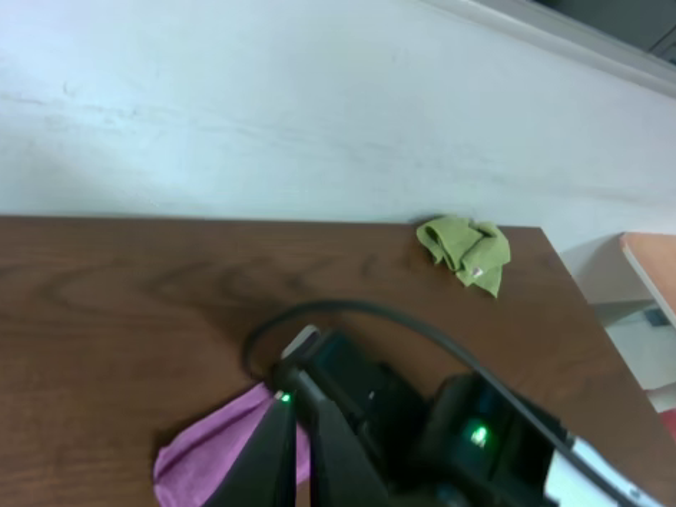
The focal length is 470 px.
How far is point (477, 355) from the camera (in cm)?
74.1
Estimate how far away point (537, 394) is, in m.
0.751
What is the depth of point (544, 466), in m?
0.234
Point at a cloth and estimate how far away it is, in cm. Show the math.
Location: (466, 242)
Opposite edges: (453, 272), (472, 220)
Size in pixels = sqrt((472 - 453)^2 + (272 - 220)^2) = 55 px
True size: about 10.2 cm
Depth = focal length * true size / size in pixels = 470 * 10.2 / 55 = 87.2 cm
